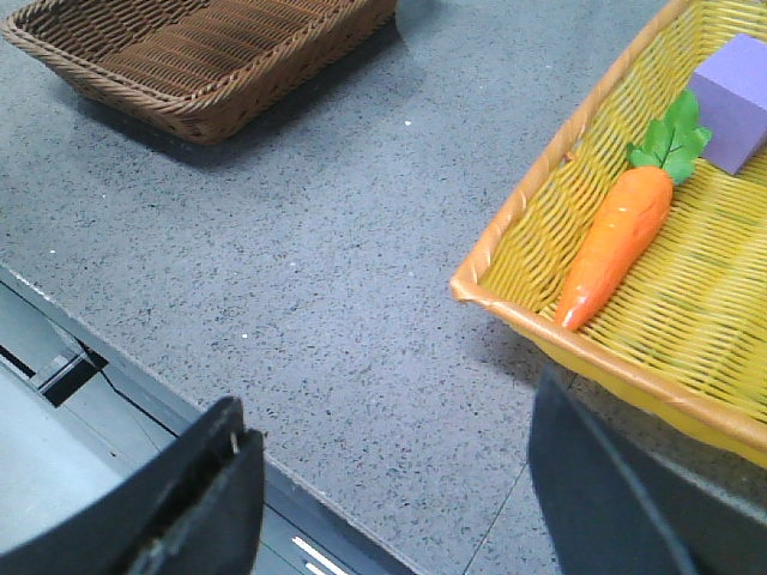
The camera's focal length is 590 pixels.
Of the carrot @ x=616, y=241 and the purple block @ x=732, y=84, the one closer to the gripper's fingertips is the carrot.
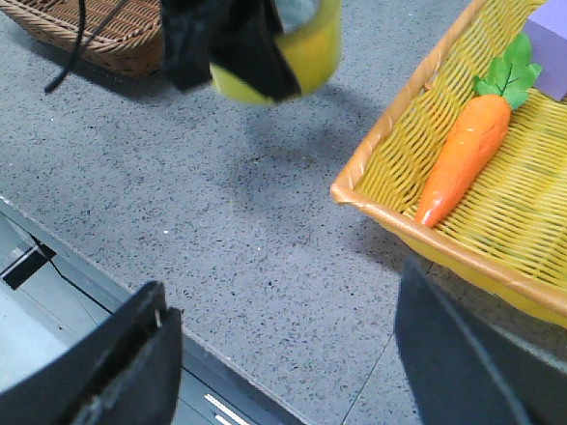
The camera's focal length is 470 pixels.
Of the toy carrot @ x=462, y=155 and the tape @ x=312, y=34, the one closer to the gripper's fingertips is the tape.
